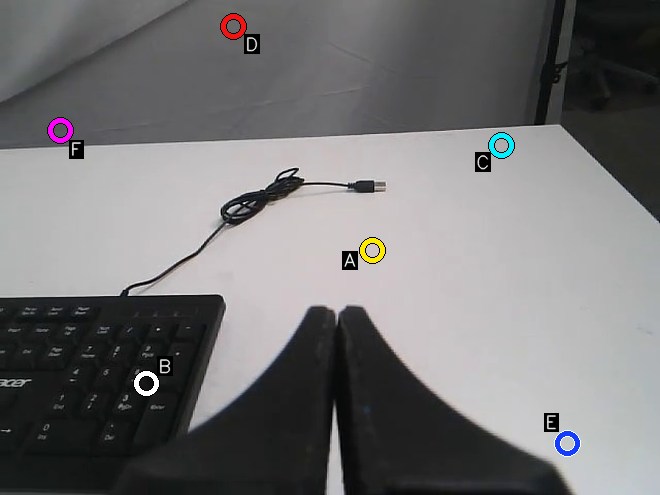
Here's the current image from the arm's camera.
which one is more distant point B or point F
point F
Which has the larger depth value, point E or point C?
point C
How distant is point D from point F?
around 47.0 centimetres
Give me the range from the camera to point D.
around 106.4 centimetres
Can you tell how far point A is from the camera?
around 46.0 centimetres
